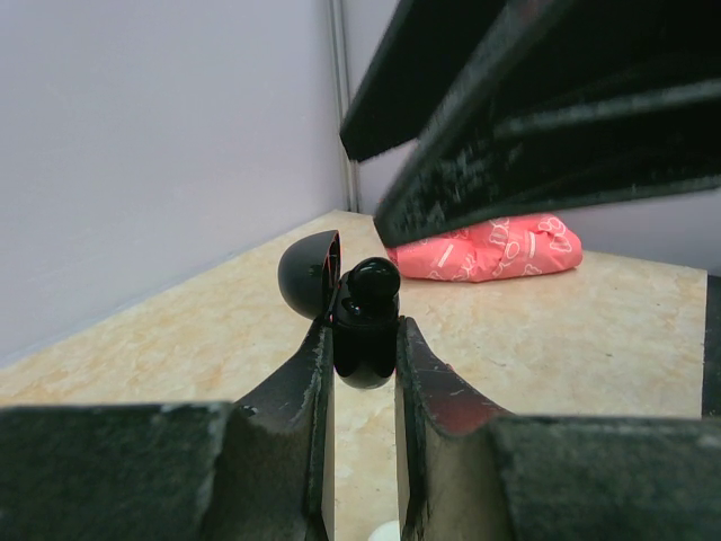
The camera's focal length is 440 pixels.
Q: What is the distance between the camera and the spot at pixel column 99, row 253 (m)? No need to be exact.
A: 0.62 metres
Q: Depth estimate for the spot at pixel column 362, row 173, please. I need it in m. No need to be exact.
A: 1.01 metres
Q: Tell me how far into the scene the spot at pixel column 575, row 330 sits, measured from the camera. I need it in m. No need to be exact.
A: 0.53 metres
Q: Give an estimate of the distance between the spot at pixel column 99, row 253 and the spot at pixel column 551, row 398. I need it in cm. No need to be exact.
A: 61 centimetres
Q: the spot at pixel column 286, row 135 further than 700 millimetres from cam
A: yes
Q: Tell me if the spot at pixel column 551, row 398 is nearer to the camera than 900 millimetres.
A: yes
